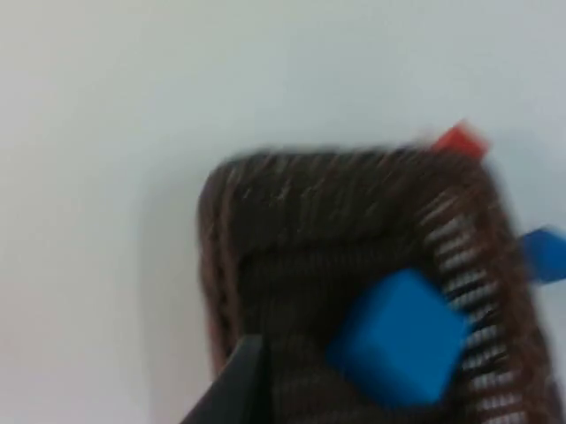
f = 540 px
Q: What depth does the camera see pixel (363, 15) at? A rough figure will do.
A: 44 cm
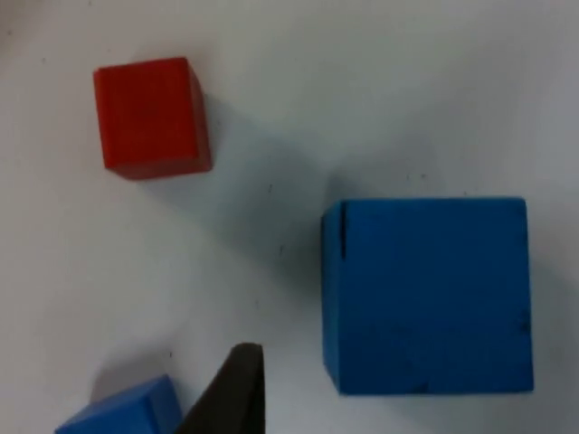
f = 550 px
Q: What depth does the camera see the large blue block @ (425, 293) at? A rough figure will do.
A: 14 cm
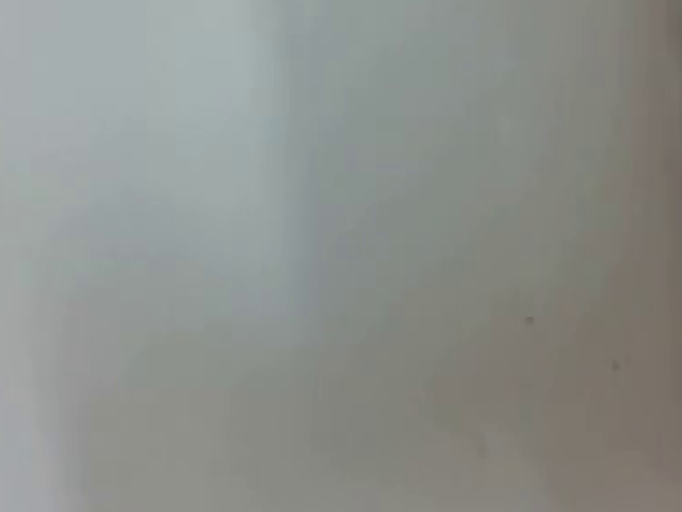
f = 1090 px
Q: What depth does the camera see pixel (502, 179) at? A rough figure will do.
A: 14 cm
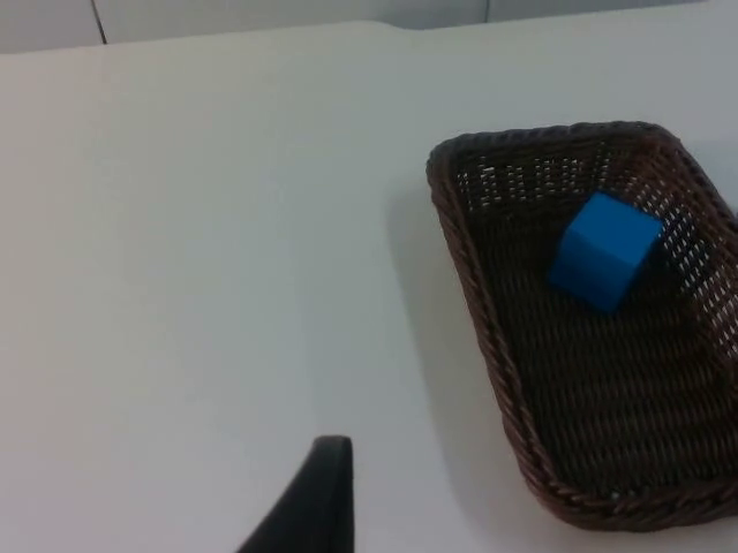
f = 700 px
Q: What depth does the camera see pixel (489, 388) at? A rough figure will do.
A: 46 cm
